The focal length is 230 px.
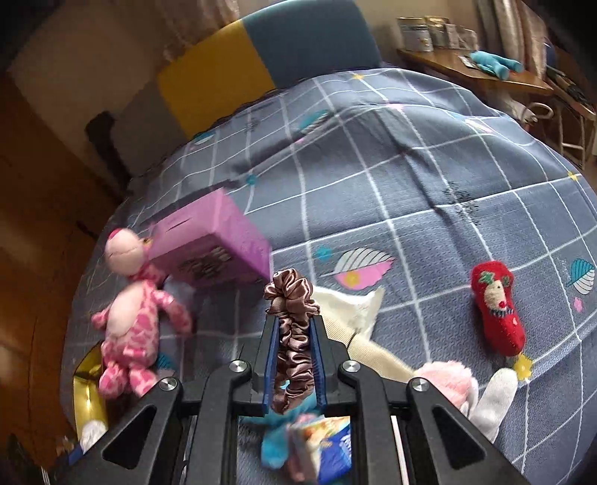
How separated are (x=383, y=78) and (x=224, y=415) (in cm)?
59.7

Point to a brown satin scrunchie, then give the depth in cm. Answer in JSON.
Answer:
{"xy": [289, 291], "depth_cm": 12.3}

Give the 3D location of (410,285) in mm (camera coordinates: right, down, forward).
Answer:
(120, 25, 212)

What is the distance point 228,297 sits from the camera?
11.51 inches

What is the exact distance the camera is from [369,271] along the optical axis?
0.238 m

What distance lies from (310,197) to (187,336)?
0.270 meters

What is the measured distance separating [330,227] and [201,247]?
15.9cm

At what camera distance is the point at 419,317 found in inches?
7.63

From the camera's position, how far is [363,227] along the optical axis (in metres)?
0.265

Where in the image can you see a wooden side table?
[455, 67]

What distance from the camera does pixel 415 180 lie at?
26.2cm

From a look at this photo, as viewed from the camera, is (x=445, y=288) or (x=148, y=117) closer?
(x=445, y=288)

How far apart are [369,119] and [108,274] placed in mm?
763

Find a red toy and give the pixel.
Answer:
(498, 310)

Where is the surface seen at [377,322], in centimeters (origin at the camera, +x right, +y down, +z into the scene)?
(8.2, 6.1, 20.9)

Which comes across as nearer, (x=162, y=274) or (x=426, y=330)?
(x=426, y=330)

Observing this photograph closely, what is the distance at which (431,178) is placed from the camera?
251 millimetres

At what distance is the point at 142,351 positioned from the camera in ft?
0.799

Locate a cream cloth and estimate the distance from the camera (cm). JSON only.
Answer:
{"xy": [350, 306], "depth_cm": 20.4}

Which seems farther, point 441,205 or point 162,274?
point 162,274

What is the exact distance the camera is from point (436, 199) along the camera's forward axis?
0.779 feet
